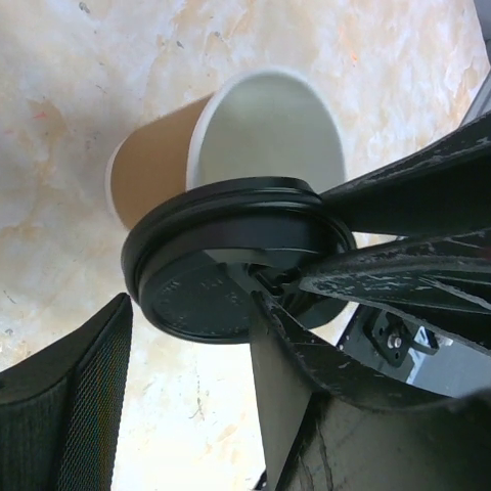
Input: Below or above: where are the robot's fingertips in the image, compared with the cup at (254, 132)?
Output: Below.
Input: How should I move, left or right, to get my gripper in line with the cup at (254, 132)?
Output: Right.
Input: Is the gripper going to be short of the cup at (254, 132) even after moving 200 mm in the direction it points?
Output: No.
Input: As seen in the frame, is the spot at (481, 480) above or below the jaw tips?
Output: Below.
